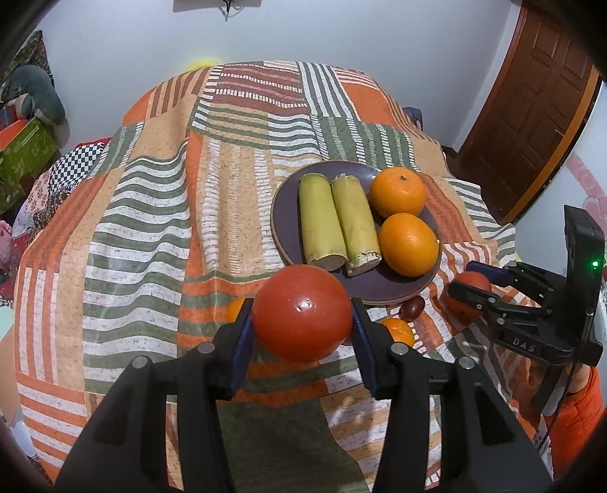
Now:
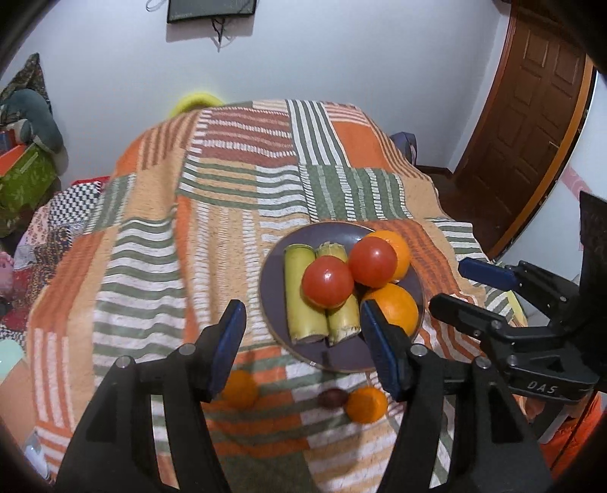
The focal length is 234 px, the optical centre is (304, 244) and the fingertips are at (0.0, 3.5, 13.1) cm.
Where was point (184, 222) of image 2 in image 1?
[196, 153]
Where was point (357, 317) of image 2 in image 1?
[377, 244]
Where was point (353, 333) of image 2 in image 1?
[373, 260]
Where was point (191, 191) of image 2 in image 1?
[203, 129]
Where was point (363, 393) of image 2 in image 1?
[386, 324]
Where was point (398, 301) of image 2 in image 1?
[419, 231]
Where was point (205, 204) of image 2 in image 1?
[216, 141]
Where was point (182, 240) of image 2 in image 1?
[192, 168]
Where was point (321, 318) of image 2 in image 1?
[340, 241]
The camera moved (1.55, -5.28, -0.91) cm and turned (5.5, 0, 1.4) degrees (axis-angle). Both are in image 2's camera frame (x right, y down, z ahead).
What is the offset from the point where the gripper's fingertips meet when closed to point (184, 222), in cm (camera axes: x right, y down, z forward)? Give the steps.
Same point in image 1: (196, 153)
Lens distortion: too large to triangulate
Estimated depth ≈ 25.4 cm
Right of the camera ≈ -14.3 cm
Down from the camera ≈ -2.6 cm
From the fingertips = (right, down, depth) - fingertips = (-14.3, -2.6, 25.4) - (0.0, 3.5, 13.1) = (-14.3, -6.1, 12.3) cm
Between the fingers? no
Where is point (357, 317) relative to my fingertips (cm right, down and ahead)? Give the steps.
Same point in image 1: (377, 244)
Lens distortion: too large to triangulate
Estimated depth ≈ 21.5 cm
Right of the camera ≈ 5.2 cm
Down from the camera ≈ 7.1 cm
From the fingertips = (right, down, depth) - fingertips = (5.2, 7.1, 21.5) - (0.0, 3.5, 13.1) = (5.2, 3.6, 8.4) cm
Between the fingers? no
